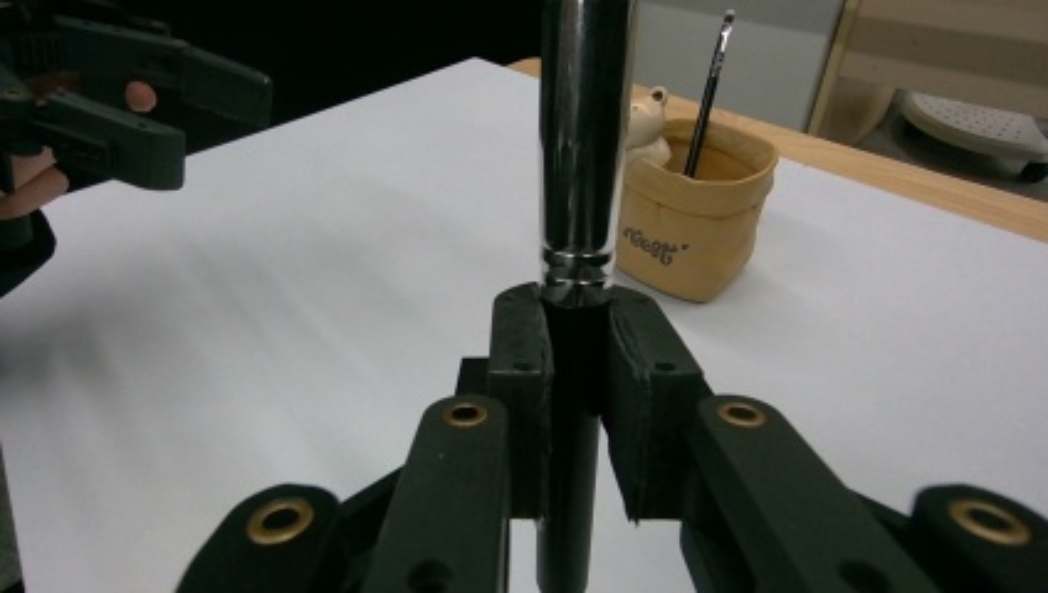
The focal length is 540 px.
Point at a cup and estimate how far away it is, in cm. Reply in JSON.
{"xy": [688, 218], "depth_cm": 26.7}
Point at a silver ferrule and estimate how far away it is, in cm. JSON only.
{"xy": [569, 166], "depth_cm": 7.3}
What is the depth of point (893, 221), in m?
0.350
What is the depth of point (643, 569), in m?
0.196
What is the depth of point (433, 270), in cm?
33.7
